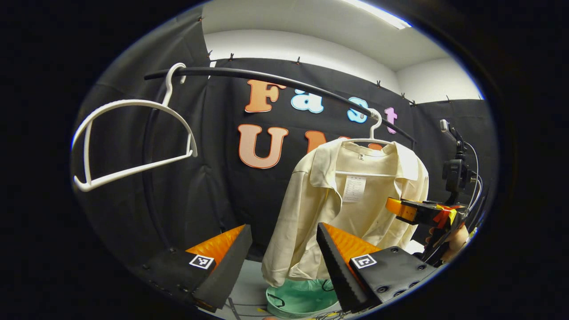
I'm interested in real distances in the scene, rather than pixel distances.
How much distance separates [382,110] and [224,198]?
1.648 metres

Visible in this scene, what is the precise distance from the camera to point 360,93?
1000mm

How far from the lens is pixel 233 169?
1012 millimetres

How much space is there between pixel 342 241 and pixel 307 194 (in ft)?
0.867

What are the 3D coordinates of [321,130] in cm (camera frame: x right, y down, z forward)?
(27.1, -25.7, 99.3)

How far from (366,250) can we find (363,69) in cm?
172.4

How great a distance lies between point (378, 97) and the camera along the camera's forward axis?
101.2 cm

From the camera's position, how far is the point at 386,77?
1050 mm

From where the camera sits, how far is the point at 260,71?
0.935 metres

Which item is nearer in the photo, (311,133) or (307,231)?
(307,231)

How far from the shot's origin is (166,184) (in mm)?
569

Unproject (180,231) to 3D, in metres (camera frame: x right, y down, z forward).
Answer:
(-0.664, 0.508, 0.614)

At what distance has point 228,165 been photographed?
1011 millimetres

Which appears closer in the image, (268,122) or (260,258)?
(268,122)

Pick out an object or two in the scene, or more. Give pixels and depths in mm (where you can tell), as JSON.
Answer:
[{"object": "green hamper", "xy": [302, 298]}, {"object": "cream shirt", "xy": [355, 204], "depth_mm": 344}, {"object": "black rail", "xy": [277, 79], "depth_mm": 232}, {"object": "empty white hanger", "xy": [133, 142]}, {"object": "stand", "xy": [453, 171]}]

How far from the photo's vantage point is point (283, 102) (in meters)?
0.965

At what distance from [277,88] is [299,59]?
1.557ft

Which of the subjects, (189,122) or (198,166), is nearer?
(189,122)
